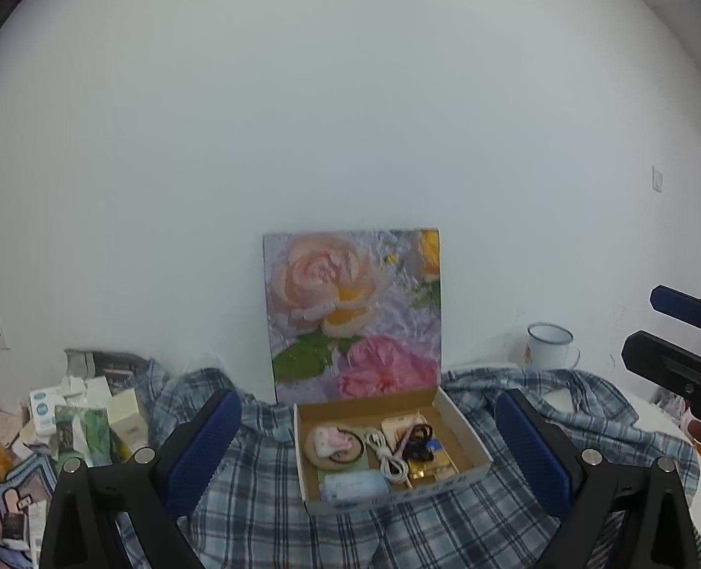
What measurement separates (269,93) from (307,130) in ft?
0.326

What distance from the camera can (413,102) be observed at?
0.472 m

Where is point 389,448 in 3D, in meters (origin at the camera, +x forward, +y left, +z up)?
(0.387, -0.053, -0.231)

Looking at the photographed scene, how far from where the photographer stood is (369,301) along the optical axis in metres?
0.501

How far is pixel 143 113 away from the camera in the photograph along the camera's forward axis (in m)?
0.395

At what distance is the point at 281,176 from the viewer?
1.548 feet

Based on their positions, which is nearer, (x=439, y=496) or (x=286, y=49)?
(x=439, y=496)

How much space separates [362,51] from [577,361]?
0.737 meters

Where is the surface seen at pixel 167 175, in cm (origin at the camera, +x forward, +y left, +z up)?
(43.6, 31.4, 19.0)

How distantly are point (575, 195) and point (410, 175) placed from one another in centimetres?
42.9

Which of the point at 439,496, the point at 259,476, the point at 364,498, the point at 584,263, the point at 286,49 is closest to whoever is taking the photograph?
the point at 364,498

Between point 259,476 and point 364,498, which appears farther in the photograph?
point 259,476

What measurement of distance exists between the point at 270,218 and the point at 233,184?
0.088 meters

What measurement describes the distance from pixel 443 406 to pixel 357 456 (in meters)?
0.173

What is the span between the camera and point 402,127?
48.1 centimetres

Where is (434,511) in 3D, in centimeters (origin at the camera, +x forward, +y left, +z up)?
(28.3, -9.7, -27.0)

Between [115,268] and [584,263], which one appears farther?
[584,263]

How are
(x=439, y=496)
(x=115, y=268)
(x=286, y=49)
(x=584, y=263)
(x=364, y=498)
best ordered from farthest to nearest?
(x=584, y=263), (x=115, y=268), (x=286, y=49), (x=439, y=496), (x=364, y=498)

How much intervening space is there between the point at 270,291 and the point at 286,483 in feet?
0.960

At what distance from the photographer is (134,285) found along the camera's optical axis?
1.527 feet

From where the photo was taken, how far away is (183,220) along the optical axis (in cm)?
45.9

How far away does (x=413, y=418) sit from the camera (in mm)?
446

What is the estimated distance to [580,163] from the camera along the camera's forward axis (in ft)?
1.788
